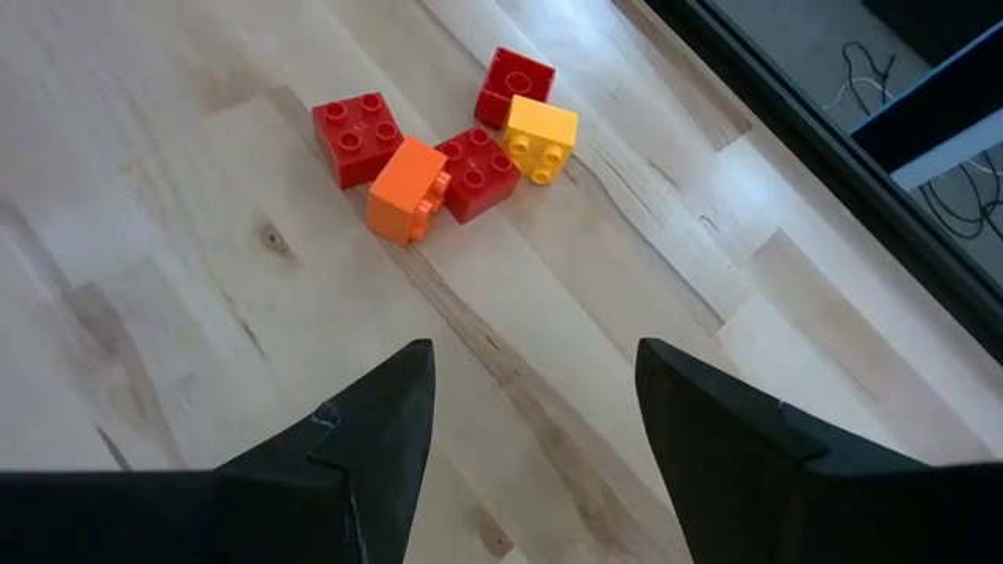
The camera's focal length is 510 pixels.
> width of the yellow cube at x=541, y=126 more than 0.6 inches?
yes
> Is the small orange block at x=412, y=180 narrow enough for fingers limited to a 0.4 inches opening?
no
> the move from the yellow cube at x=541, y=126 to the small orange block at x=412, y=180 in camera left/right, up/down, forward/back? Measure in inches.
left 2.1 / down 1.2 / back 1.0
